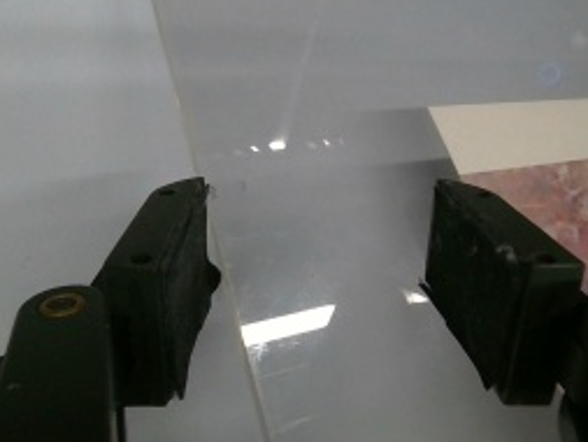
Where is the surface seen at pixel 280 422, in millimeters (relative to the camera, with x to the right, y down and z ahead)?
(-4, 50, 127)

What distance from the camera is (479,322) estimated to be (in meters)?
0.088

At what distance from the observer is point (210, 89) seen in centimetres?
14.5

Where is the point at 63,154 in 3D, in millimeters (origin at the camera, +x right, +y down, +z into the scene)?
(-57, -17, 125)

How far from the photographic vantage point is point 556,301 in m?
0.076

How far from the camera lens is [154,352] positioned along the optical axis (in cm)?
7.7

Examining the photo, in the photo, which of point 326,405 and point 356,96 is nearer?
point 326,405

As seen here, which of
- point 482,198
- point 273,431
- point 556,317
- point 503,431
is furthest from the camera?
point 503,431

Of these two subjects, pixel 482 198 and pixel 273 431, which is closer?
pixel 482 198

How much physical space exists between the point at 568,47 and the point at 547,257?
17.6 cm

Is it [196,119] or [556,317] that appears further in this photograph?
[196,119]

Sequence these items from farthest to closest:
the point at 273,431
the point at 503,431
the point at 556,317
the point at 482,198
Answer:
the point at 503,431 → the point at 273,431 → the point at 482,198 → the point at 556,317

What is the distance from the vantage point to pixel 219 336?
12.7cm

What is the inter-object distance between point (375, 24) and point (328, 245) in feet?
0.276

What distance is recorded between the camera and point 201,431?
11.9 cm

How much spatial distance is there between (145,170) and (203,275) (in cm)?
4.6

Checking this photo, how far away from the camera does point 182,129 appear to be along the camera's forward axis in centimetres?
13.8

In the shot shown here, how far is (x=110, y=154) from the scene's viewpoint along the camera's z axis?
0.423 ft

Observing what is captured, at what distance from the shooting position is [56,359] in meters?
0.061

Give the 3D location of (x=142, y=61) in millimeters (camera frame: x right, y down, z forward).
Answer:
(-42, -44, 140)

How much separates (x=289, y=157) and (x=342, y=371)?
0.062 m

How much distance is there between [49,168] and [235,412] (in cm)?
7.5
